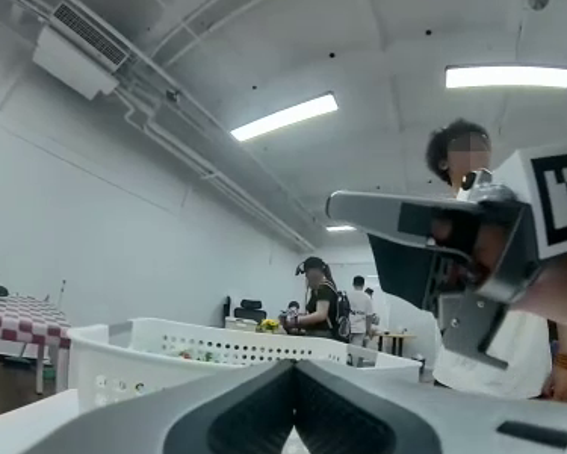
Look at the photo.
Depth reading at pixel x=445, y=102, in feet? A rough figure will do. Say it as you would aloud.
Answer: Eight feet.
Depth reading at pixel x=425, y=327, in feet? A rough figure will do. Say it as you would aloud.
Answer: Thirteen feet.
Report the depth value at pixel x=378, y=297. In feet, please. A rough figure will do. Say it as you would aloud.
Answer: Fifteen feet.
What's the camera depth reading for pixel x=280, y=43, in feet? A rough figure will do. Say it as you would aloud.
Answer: Seven feet.
